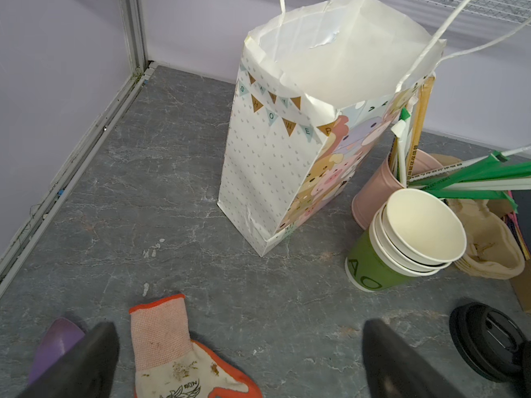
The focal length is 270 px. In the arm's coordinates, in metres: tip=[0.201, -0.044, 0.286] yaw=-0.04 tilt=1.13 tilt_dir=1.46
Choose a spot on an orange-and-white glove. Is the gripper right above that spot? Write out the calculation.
Orange-and-white glove: at (182, 375)
Spot straight below the gripper: (197, 385)
Offset right in the image ≈ -0.017 m
Offset up in the image ≈ 0.009 m
Image right, in the arm's axes = (cos(yaw), sin(yaw)) = (cos(-0.04), sin(-0.04)) = (0.999, -0.040)
Image up, in the arm's axes = (-sin(yaw), cos(yaw)) = (0.040, 0.999)
Move = offset right * image right + offset up * image up = -0.017 * (0.999, -0.040) + 0.009 * (0.040, 0.999) = (-0.017, 0.010) m
Target = tip + move = (0.201, -0.044) + (-0.017, 0.010) = (0.184, -0.034) m
Distance to move = sqrt((-0.017)^2 + 0.010^2) = 0.01972 m
Lined up (within 0.02 m)? 0.01972 < 0.02, so yes
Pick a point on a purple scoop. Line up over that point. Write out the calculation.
Purple scoop: at (63, 334)
Spot straight below the gripper: (197, 385)
Offset right in the image ≈ -0.157 m
Offset up in the image ≈ 0.045 m
Image right, in the arm's axes = (cos(yaw), sin(yaw)) = (cos(-0.04), sin(-0.04)) = (0.999, -0.040)
Image up, in the arm's axes = (-sin(yaw), cos(yaw)) = (0.040, 0.999)
Move = offset right * image right + offset up * image up = -0.157 * (0.999, -0.040) + 0.045 * (0.040, 0.999) = (-0.155, 0.051) m
Target = tip + move = (0.201, -0.044) + (-0.155, 0.051) = (0.046, 0.007) m
Distance to move = sqrt((-0.155)^2 + 0.051^2) = 0.163 m
Lined up already (within 0.02 m)? 0.163 >= 0.02, so no
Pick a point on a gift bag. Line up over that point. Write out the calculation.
Gift bag: at (340, 60)
Spot straight below the gripper: (197, 385)
Offset right in the image ≈ 0.172 m
Offset up in the image ≈ 0.357 m
Image right, in the arm's axes = (cos(yaw), sin(yaw)) = (cos(-0.04), sin(-0.04)) = (0.999, -0.040)
Image up, in the arm's axes = (-sin(yaw), cos(yaw)) = (0.040, 0.999)
Move = offset right * image right + offset up * image up = 0.172 * (0.999, -0.040) + 0.357 * (0.040, 0.999) = (0.186, 0.350) m
Target = tip + move = (0.201, -0.044) + (0.186, 0.350) = (0.387, 0.306) m
Distance to move = sqrt(0.186^2 + 0.350^2) = 0.396 m
Lined up already (within 0.02 m)? 0.396 >= 0.02, so no
